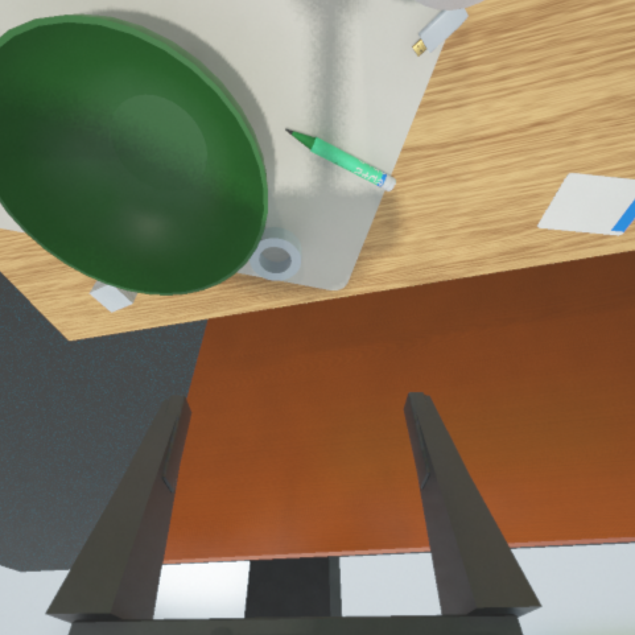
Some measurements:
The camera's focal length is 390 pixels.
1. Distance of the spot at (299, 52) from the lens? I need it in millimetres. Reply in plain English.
From where the picture was taken, the spot at (299, 52) is about 278 millimetres away.
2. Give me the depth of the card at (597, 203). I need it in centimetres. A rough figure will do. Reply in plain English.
The card at (597, 203) sits 36 centimetres from the camera.
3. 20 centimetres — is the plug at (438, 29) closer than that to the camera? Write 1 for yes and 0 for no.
0
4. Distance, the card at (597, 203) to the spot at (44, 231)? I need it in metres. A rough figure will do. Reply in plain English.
The card at (597, 203) and the spot at (44, 231) are 0.47 metres apart.
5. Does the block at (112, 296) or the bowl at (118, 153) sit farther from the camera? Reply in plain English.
Of the block at (112, 296) and the bowl at (118, 153), the camera is farther from the block.
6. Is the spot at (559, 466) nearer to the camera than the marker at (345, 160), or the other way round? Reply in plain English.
Of the marker at (345, 160) and the spot at (559, 466), the shallower in depth is the marker at (345, 160).
